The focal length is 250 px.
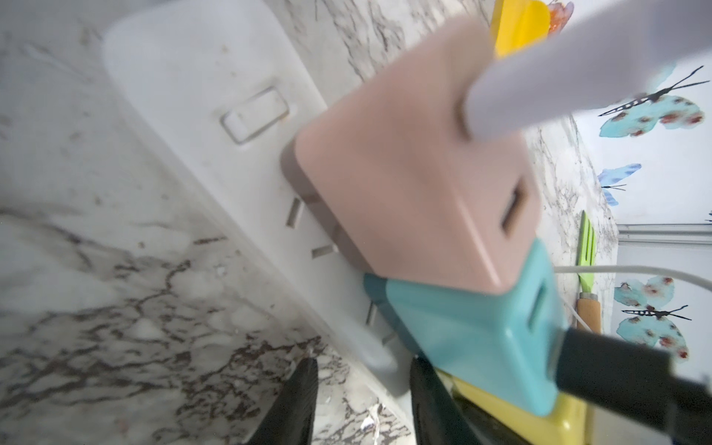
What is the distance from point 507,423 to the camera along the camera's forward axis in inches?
3.06

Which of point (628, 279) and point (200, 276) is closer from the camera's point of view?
point (200, 276)

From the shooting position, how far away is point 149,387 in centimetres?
7.0

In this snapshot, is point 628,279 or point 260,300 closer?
point 260,300

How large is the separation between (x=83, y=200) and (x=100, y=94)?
0.025m

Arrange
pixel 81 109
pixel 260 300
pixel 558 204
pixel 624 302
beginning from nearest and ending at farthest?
pixel 81 109 < pixel 260 300 < pixel 558 204 < pixel 624 302

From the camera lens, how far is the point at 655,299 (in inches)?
20.14

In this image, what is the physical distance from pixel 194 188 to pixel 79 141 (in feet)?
0.083

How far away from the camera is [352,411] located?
11.1 cm

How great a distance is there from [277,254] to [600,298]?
0.528m

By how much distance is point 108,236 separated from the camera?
0.065 meters

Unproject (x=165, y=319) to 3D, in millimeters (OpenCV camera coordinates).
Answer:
(-56, 25, 72)

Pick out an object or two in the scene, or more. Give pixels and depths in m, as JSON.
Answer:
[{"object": "white power strip", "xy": [215, 77], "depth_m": 0.076}]

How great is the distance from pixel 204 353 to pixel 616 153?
0.565 metres

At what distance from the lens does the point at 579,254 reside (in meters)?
0.324

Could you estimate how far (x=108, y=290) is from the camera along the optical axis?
0.213 feet

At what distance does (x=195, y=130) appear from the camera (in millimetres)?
74

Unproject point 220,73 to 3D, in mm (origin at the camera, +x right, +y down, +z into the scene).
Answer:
(-43, -44, 77)
